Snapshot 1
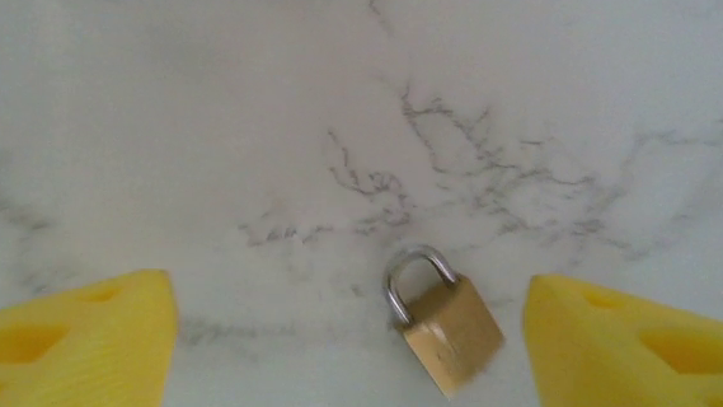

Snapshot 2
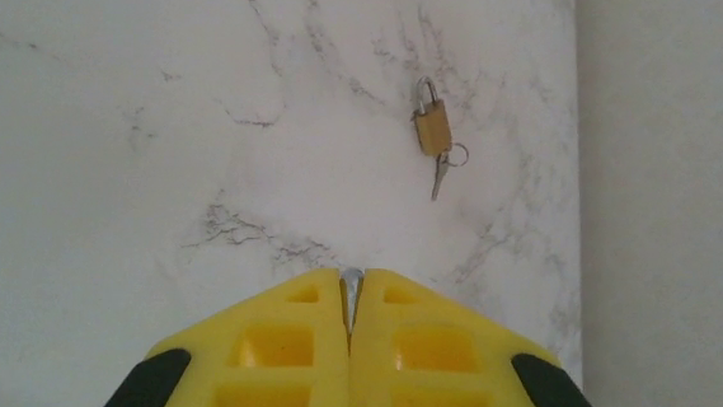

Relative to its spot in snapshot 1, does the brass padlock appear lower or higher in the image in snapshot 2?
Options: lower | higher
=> higher
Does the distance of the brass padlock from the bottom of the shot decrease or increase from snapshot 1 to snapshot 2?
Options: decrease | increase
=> increase
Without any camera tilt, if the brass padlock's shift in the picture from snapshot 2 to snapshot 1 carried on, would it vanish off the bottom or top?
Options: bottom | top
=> bottom
